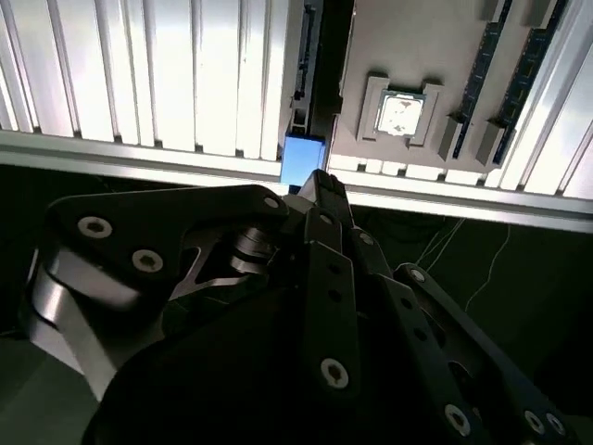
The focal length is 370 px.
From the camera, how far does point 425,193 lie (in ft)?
1.227

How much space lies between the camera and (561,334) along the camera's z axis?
163.3 centimetres

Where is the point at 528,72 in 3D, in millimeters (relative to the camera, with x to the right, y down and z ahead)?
(182, -116, 283)

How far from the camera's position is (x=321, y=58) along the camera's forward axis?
0.168m

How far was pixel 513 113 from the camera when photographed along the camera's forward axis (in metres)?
0.297

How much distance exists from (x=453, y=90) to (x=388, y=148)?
0.072m

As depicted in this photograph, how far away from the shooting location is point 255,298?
0.085m

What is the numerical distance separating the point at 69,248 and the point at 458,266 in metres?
1.541

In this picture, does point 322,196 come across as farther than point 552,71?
No

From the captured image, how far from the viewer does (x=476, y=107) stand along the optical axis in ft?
0.953

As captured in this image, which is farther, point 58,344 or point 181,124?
point 181,124

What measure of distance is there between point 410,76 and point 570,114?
5.98 inches

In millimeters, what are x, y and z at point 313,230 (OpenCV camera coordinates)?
(6, 3, 113)

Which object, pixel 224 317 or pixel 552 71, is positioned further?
pixel 552 71

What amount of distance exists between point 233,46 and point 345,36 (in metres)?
0.176

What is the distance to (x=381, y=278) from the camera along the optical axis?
0.337 ft

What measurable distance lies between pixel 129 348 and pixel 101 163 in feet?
1.135

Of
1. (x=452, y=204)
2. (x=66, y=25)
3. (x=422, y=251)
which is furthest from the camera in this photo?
(x=422, y=251)

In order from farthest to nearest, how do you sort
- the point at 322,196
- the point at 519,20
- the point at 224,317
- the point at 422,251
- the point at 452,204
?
the point at 422,251 → the point at 452,204 → the point at 519,20 → the point at 322,196 → the point at 224,317

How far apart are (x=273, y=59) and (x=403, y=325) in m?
0.283

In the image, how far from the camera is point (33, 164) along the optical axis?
0.368m

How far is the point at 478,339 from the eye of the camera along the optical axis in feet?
0.331

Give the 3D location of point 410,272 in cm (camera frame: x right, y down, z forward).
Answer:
(3.7, 1.7, 11.9)
